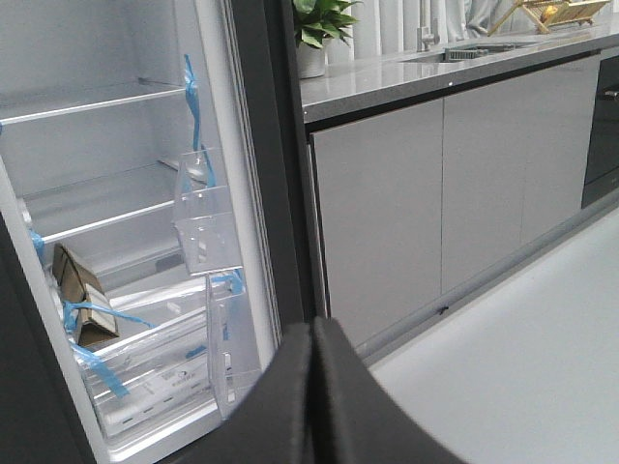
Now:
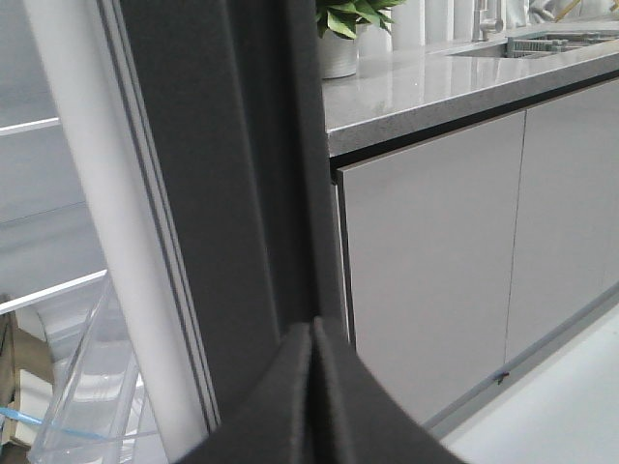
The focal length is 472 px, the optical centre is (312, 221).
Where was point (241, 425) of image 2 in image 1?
on the gripper
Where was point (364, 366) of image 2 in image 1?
on the gripper
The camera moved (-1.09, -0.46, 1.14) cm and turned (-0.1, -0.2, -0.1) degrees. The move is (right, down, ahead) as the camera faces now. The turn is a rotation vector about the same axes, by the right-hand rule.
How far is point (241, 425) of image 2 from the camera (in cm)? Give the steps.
Match in image 1: it moves with the camera, so can't triangulate
Depth by eye ≈ 7.1 cm
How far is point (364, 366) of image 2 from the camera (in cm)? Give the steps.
Match in image 1: it moves with the camera, so can't triangulate
Depth by eye ≈ 8.9 cm
